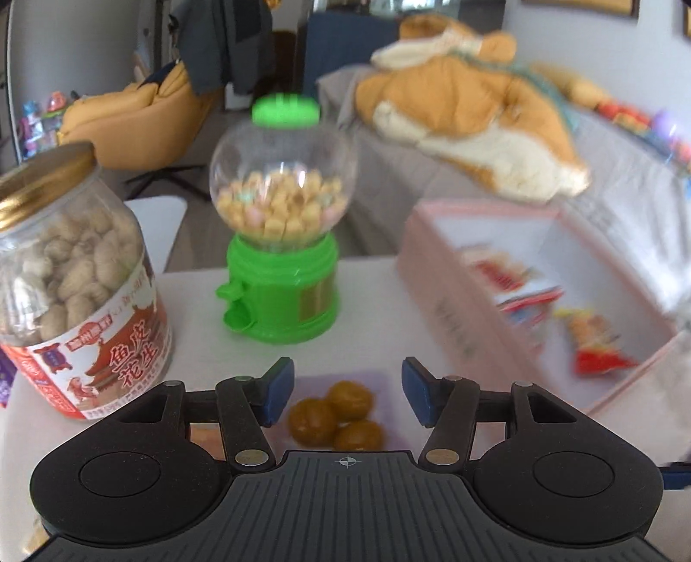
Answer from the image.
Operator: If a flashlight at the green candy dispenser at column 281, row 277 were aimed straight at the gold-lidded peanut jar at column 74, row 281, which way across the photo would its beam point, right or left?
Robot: Left.
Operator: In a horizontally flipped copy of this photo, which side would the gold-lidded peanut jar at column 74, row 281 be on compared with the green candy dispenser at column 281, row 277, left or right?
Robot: Right.
